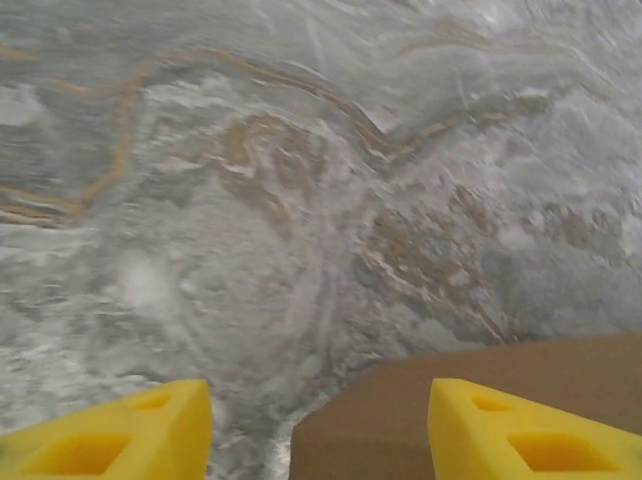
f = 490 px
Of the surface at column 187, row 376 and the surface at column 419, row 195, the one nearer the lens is the surface at column 187, row 376.
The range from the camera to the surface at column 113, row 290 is 14.7 cm.
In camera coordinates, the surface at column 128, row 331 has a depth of 14.8 cm.
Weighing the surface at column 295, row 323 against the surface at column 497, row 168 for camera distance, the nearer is the surface at column 295, row 323.
